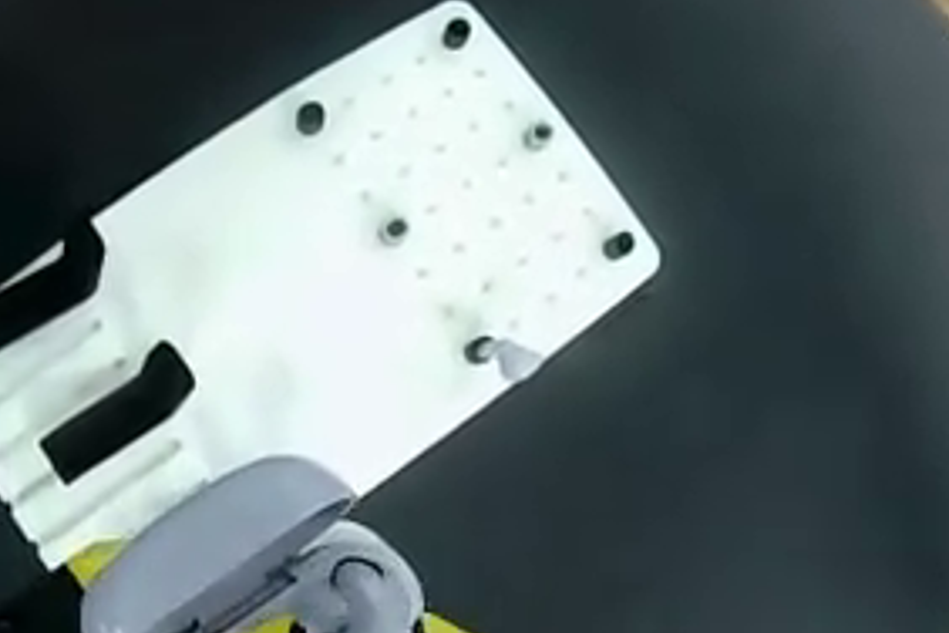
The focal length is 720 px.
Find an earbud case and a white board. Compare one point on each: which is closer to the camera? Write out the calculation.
Earbud case: at (233, 553), depth ≈ 9.4 cm
White board: at (331, 257), depth ≈ 28.9 cm
Comparison: 9.4 < 28.9
Closer: earbud case
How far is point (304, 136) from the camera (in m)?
0.292
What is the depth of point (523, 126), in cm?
30.4
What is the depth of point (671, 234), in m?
0.315
